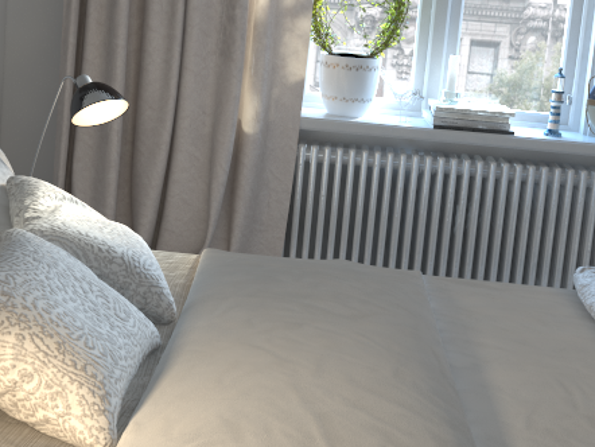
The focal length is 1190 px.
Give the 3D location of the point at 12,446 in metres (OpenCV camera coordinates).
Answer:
(-0.43, 0.34, 1.81)

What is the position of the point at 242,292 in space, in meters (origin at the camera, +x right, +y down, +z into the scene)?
(-0.11, 0.14, 2.45)

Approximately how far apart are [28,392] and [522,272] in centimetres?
264

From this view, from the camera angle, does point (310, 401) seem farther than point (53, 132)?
No

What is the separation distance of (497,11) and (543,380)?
7.42 ft

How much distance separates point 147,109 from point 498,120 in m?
1.18

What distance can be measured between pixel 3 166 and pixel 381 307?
39.7 inches

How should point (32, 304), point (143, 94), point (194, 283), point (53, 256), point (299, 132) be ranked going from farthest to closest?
point (299, 132) > point (143, 94) > point (194, 283) > point (53, 256) > point (32, 304)

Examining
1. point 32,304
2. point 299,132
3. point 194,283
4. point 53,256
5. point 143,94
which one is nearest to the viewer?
point 32,304

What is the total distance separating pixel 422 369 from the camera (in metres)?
2.12

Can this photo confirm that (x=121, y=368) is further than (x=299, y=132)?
No

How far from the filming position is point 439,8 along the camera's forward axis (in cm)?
420

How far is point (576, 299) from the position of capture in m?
2.89

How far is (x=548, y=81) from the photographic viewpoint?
429cm

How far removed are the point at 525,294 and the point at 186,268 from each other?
809 mm

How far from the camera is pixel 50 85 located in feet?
13.9

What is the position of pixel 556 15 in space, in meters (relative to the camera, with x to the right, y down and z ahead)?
(0.91, -0.74, 4.24)

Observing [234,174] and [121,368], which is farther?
[234,174]

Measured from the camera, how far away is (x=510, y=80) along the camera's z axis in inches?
169

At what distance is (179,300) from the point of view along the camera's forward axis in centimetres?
261

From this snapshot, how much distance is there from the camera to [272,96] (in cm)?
400

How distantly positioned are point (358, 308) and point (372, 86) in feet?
6.08

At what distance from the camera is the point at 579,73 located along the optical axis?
423 centimetres
